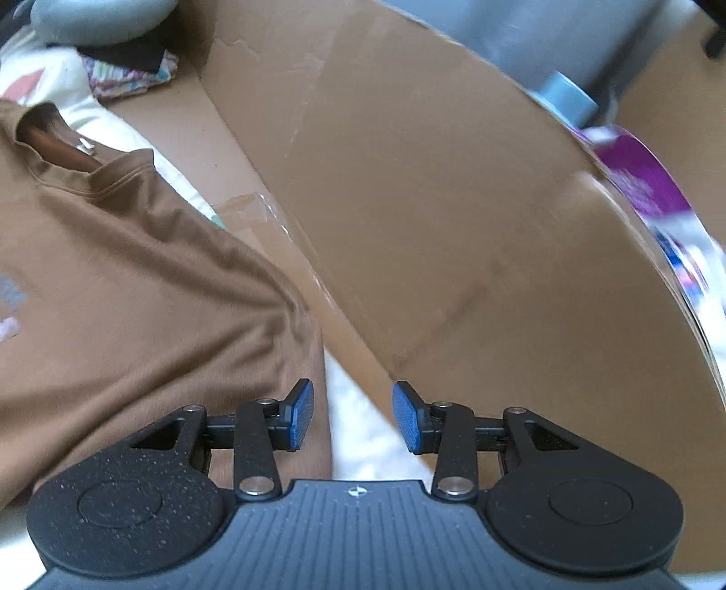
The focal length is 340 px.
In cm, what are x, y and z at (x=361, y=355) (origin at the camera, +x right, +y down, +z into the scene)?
(0.0, 3.8, 26.2)

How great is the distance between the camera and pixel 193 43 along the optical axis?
1.198 feet

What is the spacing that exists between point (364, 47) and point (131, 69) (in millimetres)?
383

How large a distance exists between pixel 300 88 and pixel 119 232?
0.19m

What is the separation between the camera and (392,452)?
21.8 centimetres

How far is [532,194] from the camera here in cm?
13.2

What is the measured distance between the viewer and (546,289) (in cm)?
12.9

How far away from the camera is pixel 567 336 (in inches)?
4.99

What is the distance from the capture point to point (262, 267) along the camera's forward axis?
257 mm

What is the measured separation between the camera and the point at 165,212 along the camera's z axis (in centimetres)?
23.7

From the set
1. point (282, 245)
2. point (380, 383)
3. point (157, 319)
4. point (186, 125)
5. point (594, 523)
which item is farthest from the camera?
point (186, 125)

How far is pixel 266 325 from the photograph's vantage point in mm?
234

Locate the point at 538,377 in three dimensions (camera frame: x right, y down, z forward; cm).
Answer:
(8.6, 3.5, 14.8)

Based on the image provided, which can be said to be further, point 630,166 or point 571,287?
point 630,166

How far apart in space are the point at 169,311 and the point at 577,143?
261 millimetres

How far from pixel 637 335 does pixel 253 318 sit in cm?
22.8

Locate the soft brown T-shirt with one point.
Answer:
(136, 290)

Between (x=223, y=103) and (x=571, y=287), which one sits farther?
(x=223, y=103)
